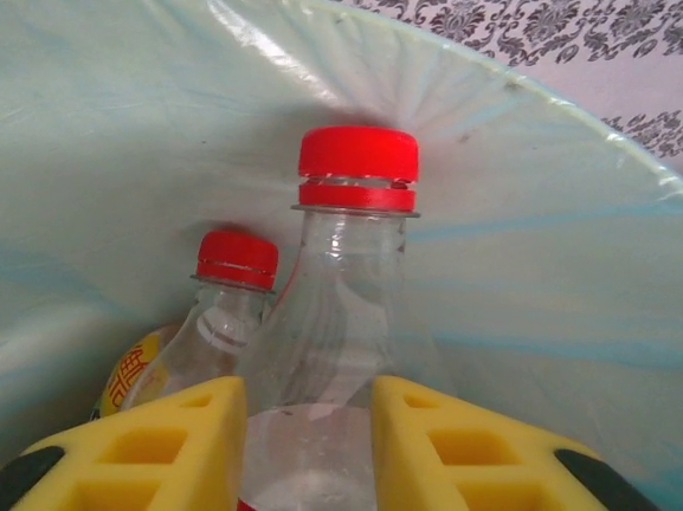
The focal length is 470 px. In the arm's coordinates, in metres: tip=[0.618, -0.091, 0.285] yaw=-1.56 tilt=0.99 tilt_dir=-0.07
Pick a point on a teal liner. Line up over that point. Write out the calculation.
Teal liner: at (75, 144)
Going straight down, the gripper lands at: (303, 406)
Offset right in the picture ≈ -0.062 m
Offset up in the picture ≈ 0.065 m
Picture right, in the arm's axes = (cos(yaw), sin(yaw)) = (cos(-1.56), sin(-1.56)) = (0.011, -1.000)
Picture up, in the arm's axes = (-sin(yaw), cos(yaw)) = (1.000, 0.011)
Move = offset right × picture right + offset up × picture up = -0.062 × (0.011, -1.000) + 0.065 × (1.000, 0.011) = (0.064, 0.063) m
Goal = tip + move = (0.618, -0.091) + (0.064, 0.063) = (0.682, -0.028) m
Length of the move = √(0.064² + 0.063²) = 0.090 m
Lined up before the move (within 0.02 m)? 0.090 ≥ 0.02, so no
